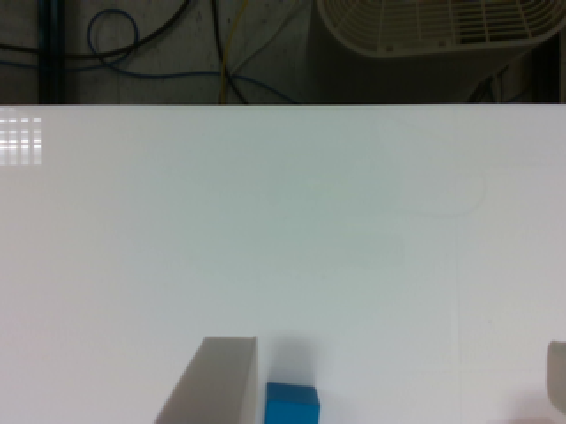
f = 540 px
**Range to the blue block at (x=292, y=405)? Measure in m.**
0.292 metres

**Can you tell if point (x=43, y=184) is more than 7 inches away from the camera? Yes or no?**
Yes

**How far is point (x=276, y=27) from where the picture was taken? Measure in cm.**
126.0 centimetres

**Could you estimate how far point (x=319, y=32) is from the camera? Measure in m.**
0.868 metres

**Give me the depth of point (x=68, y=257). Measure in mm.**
317 millimetres

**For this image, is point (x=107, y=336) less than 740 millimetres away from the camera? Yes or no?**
Yes

